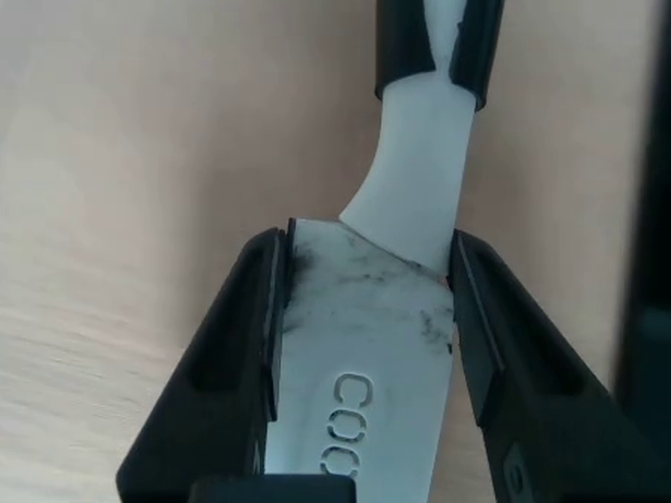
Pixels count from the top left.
distance from the surface at (x=617, y=21) to the surface at (x=54, y=204)?
Options: 41.5 centimeters | 198.9 centimeters | 90.8 centimeters | 18.9 centimeters
=> 18.9 centimeters
Camera-to-surface at (x=173, y=225) range?
Options: 15.1 centimeters | 4.2 centimeters | 6.5 centimeters | 9.9 centimeters
=> 15.1 centimeters
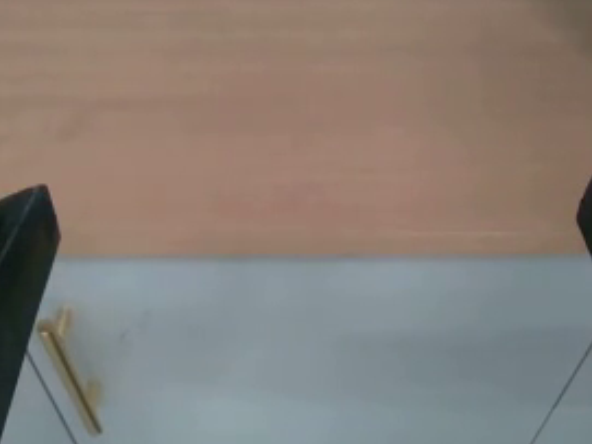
distance from the surface at (x=427, y=390) to the surface at (x=300, y=228)?
Options: 213.9 centimeters | 99.2 centimeters | 46.0 centimeters | 21.3 centimeters
=> 21.3 centimeters
Camera-to-surface at (x=300, y=228) range?
Options: 59.6 centimeters | 37.5 centimeters
=> 37.5 centimeters
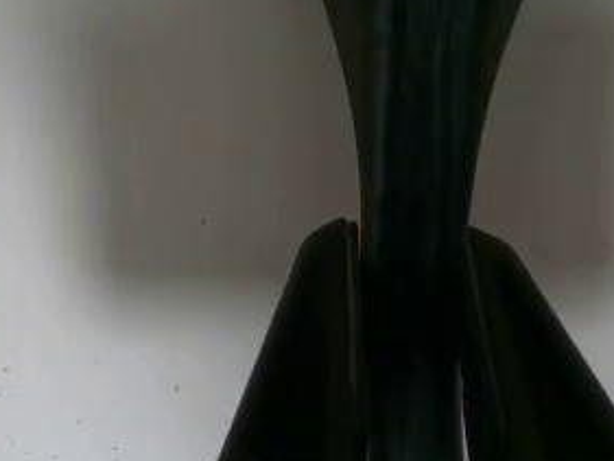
distance from the surface at (x=302, y=193) to the surface at (x=42, y=370)?
Options: 7.0 centimeters | 12.8 centimeters | 2.1 centimeters | 3.8 centimeters
=> 7.0 centimeters
Camera-to-surface at (x=27, y=221) range?
Options: 15.2 centimeters | 108.6 centimeters | 56.3 centimeters | 29.2 centimeters
=> 15.2 centimeters
